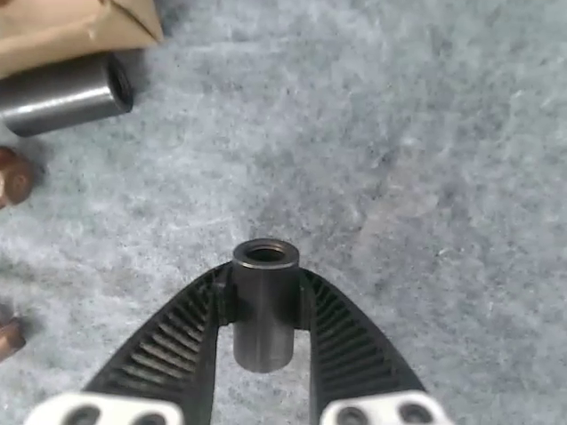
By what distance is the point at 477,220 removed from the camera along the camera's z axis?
0.445ft

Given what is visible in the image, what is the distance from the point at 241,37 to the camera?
0.128 metres

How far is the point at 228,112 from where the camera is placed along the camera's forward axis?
13.3 centimetres

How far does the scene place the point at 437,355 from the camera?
0.474 ft

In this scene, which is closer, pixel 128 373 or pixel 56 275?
pixel 128 373

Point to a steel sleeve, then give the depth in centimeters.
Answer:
(264, 312), 11.2 centimeters

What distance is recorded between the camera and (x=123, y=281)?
143 millimetres

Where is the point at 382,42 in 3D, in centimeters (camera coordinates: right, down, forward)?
(3.1, -5.4, 12.7)

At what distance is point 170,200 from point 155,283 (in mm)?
30

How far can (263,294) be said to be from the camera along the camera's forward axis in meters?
0.110

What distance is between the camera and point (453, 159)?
0.434 ft

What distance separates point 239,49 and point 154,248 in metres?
0.073

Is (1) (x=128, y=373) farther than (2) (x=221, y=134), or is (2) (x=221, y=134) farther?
(2) (x=221, y=134)

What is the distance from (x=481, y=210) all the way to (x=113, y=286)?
0.130m

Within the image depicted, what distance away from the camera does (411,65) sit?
12.8 centimetres

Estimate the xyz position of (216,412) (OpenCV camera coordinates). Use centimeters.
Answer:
(-2.5, 7.5, 15.1)

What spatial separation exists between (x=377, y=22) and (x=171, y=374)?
0.115 metres
